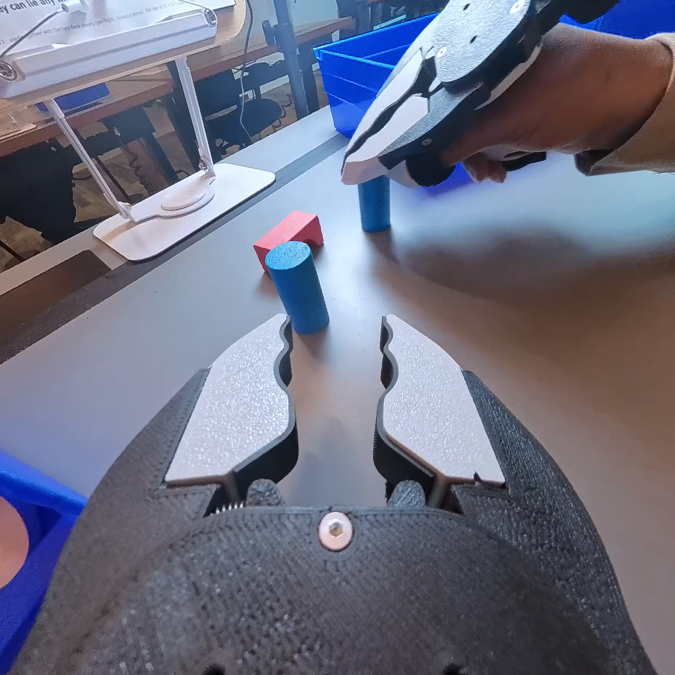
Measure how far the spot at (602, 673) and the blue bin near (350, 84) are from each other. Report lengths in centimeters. 49.9cm.
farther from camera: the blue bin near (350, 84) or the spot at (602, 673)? The blue bin near (350, 84).
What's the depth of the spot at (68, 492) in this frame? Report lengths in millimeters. 158mm.
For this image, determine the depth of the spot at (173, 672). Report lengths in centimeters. 3.6cm.
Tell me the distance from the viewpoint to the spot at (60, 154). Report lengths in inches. 50.6in.
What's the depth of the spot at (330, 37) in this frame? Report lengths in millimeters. 1648mm.
